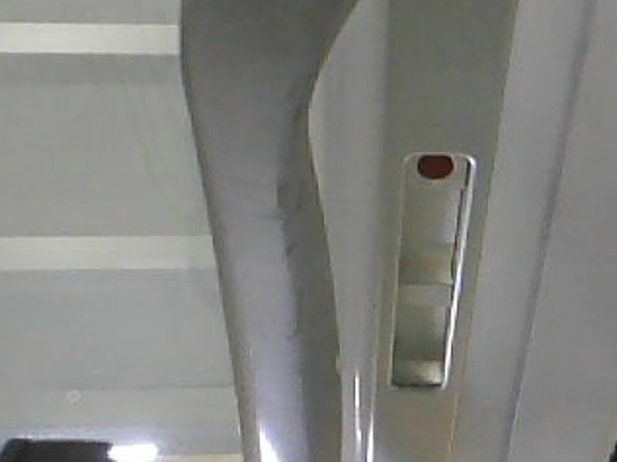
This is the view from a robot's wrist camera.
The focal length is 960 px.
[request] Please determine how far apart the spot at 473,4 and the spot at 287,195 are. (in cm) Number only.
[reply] 6.7
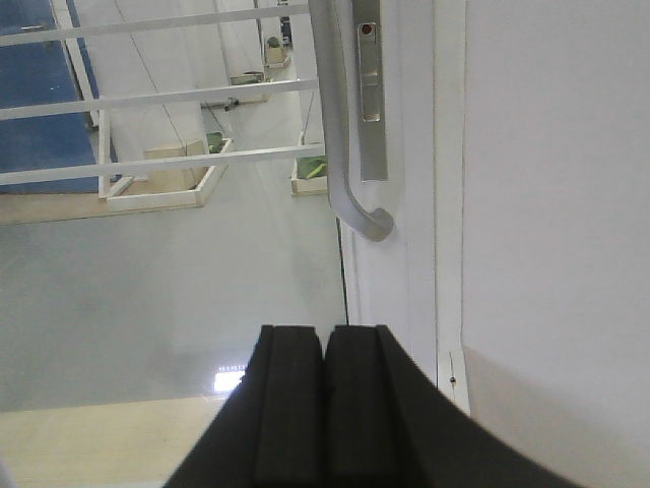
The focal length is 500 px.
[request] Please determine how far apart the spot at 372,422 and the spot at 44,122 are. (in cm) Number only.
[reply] 54.2
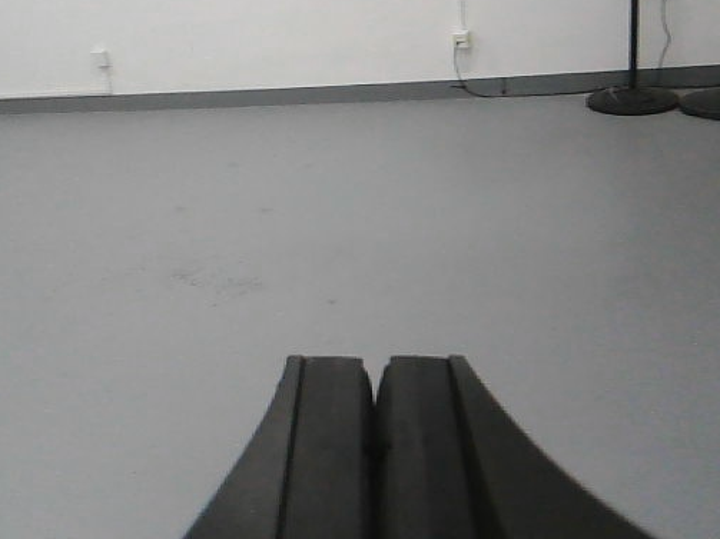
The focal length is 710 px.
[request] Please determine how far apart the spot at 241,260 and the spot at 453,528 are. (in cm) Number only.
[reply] 179.4
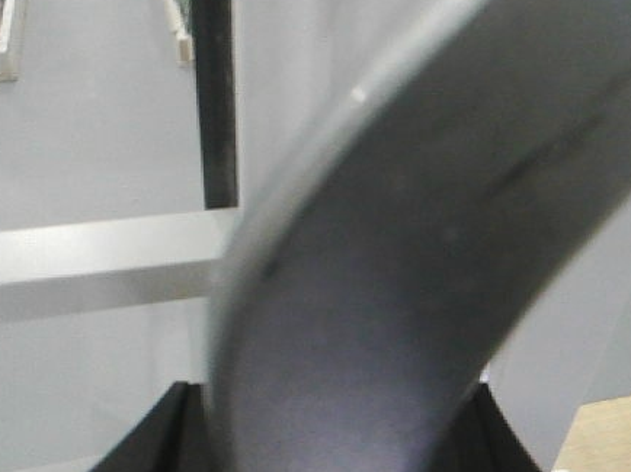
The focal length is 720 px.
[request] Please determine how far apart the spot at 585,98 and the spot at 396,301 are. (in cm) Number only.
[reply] 2.5
